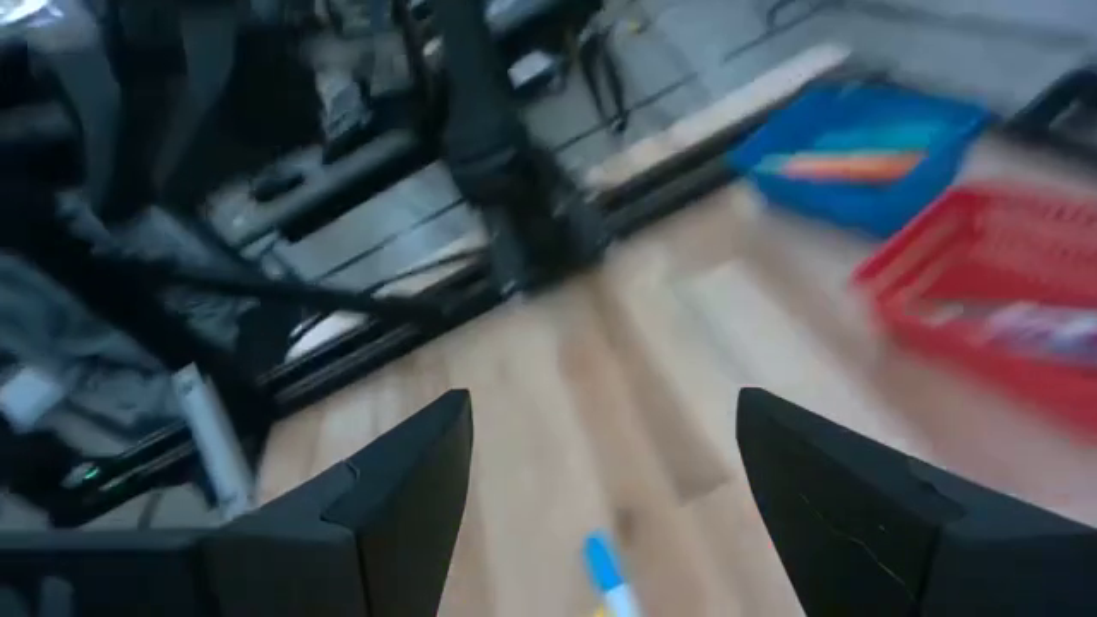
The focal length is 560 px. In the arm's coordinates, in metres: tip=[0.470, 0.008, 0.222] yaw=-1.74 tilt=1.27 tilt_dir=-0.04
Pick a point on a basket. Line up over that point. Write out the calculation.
Basket: pixel (875, 208)
Going straight down, the gripper lands: below the picture
Gap right in the picture ≈ 0.166 m
Gap up in the picture ≈ 0.287 m
Picture right, in the arm's axes = (cos(yaw), sin(yaw)) = (cos(-1.74), sin(-1.74)) = (-0.168, -0.986)
Picture up, in the arm's axes = (-sin(yaw), cos(yaw)) = (0.986, -0.168)
Move = gap right × picture right + gap up × picture up = 0.166 × (-0.168, -0.986) + 0.287 × (0.986, -0.168) = (0.255, -0.212) m
Goal = tip + move = (0.470, 0.008) + (0.255, -0.212) = (0.725, -0.204) m
Length of the move = √(0.255² + (-0.212)²) = 0.332 m
Lined up before the move (within 0.02 m)? 0.332 ≥ 0.02, so no
